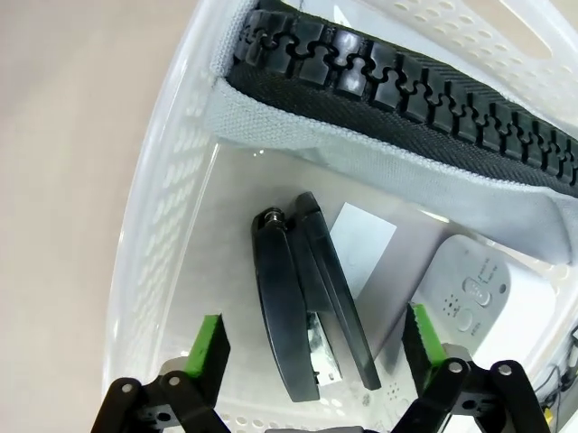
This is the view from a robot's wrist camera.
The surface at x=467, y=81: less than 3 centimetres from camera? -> No.
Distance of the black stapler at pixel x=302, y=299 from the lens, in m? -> Approx. 0.153 metres.
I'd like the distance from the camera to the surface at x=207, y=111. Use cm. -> Approx. 8.8 centimetres.
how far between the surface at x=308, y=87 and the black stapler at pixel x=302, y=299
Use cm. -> Approx. 10.8 centimetres.
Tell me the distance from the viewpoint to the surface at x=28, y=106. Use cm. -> Approx. 13.2 centimetres.
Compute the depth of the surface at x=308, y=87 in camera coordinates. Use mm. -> Approx. 68 millimetres.
